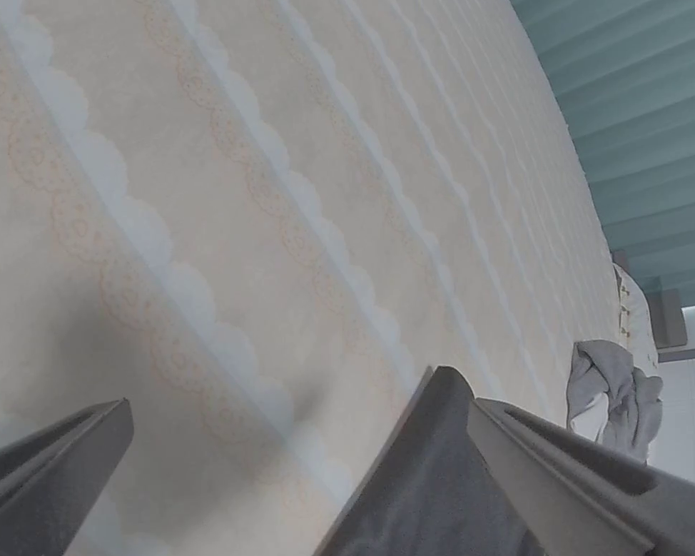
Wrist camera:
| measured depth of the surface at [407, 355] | 22.0 cm |
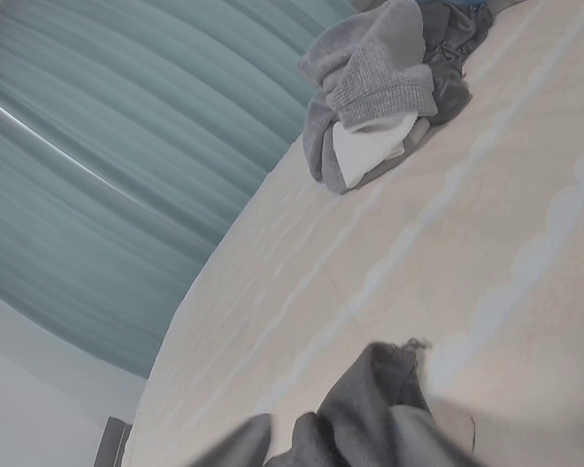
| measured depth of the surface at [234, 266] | 58.1 cm |
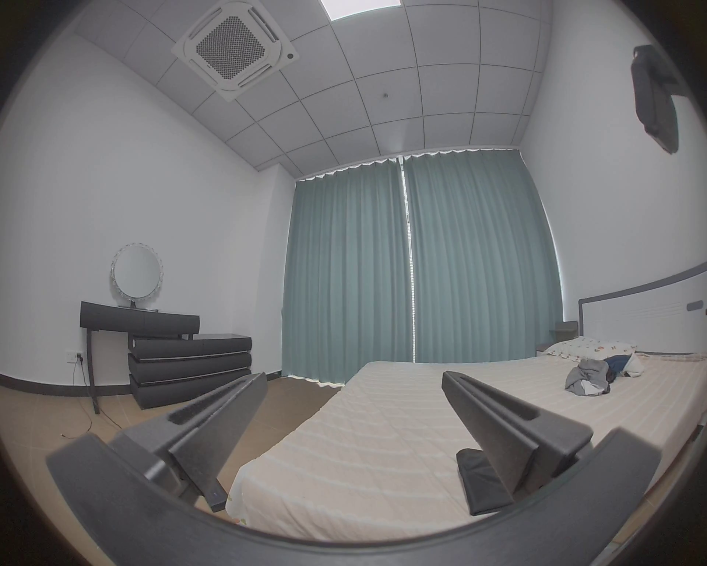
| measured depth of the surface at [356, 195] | 238.0 cm |
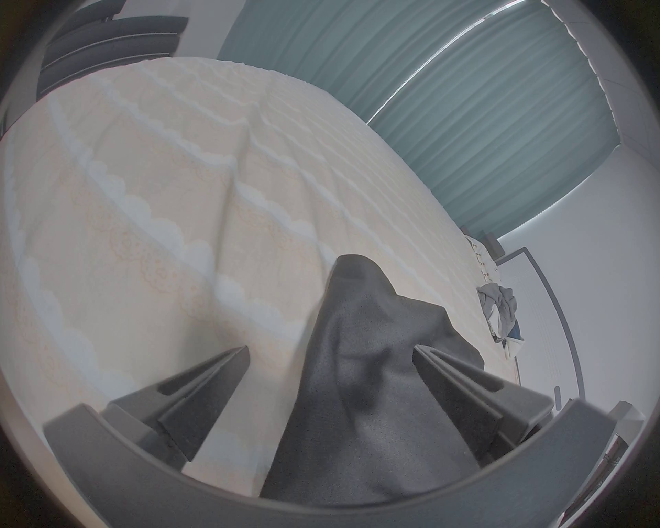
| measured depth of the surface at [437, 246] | 41.9 cm |
